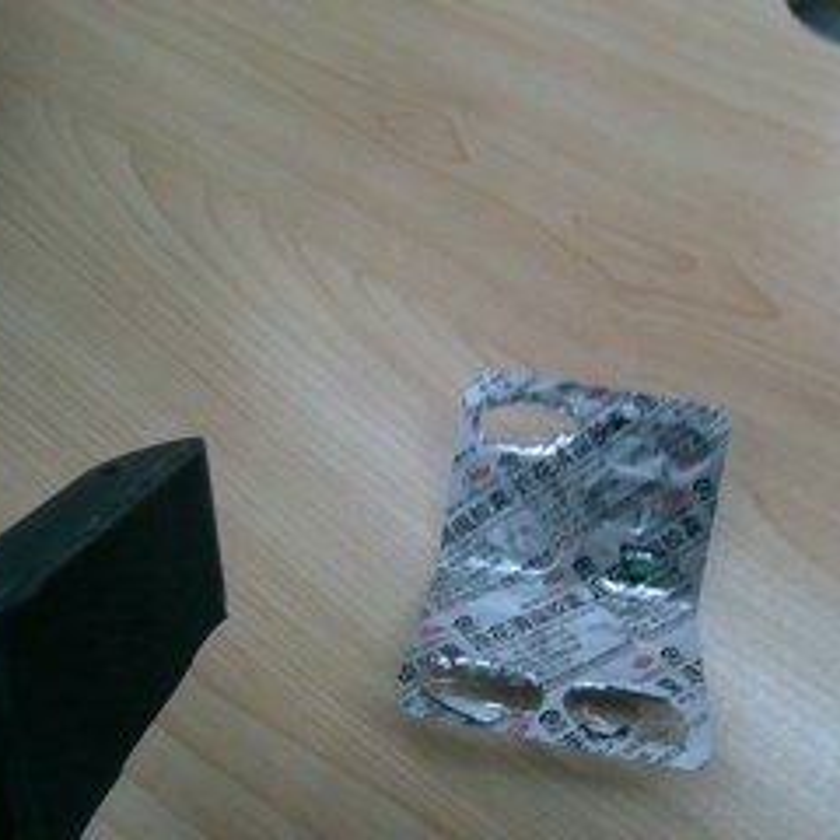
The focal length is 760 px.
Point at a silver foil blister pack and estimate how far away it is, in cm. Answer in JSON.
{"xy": [554, 652], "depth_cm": 14.8}
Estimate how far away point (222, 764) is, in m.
0.153
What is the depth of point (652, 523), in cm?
16.2
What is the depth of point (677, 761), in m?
0.130
